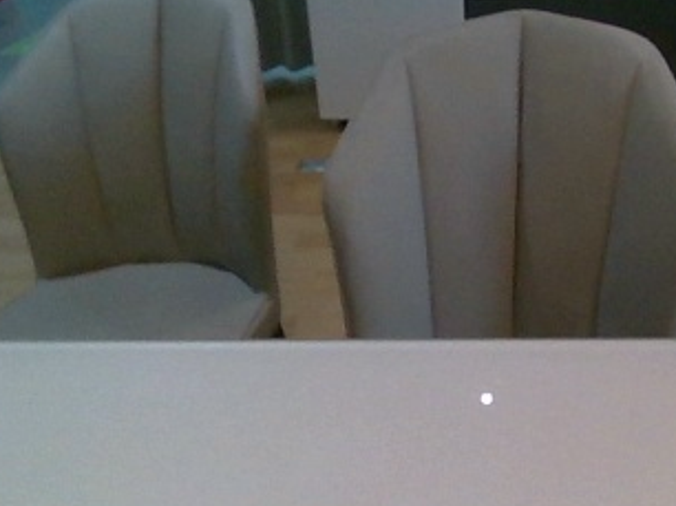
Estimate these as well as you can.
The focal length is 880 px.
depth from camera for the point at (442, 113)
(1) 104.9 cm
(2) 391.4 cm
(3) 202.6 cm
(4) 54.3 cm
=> 1
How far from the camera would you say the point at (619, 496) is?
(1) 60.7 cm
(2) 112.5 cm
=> 1
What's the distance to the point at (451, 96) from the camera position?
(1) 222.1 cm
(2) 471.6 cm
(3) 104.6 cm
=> 3
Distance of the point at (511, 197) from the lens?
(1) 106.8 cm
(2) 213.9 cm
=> 1
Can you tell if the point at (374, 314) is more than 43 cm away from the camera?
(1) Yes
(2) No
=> 1
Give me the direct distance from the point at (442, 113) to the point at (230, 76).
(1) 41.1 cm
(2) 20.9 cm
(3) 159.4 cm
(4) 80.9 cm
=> 1
